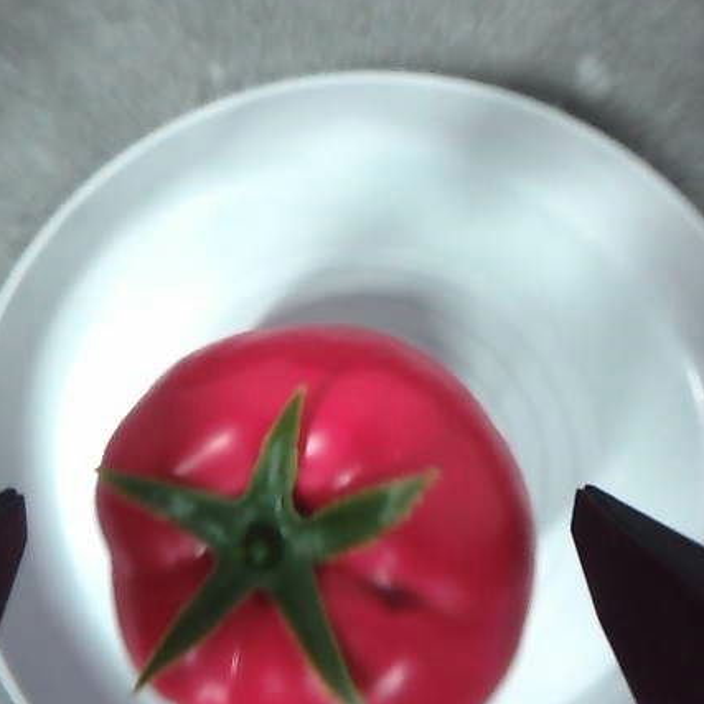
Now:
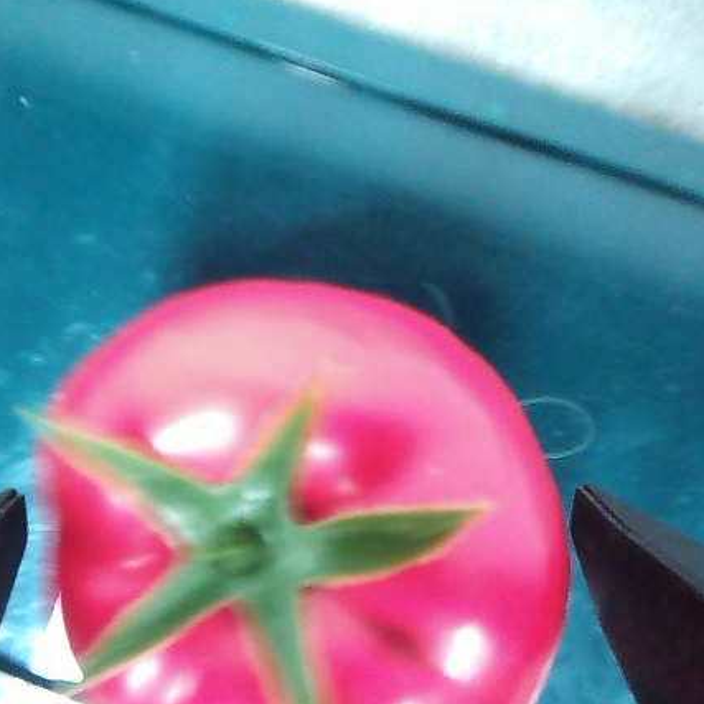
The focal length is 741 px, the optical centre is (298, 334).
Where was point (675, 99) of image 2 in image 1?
out of view
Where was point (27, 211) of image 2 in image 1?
out of view
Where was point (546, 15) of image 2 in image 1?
out of view
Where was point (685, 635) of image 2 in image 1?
on the gripper
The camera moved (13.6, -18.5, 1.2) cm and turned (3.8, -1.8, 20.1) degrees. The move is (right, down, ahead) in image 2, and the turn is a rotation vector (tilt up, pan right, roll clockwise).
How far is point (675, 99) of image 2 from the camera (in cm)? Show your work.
Same point in image 1: out of view, so can't triangulate
Depth by eye ≈ 14.7 cm
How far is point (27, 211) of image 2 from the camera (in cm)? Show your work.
Same point in image 1: out of view, so can't triangulate
Depth by eye ≈ 15.7 cm
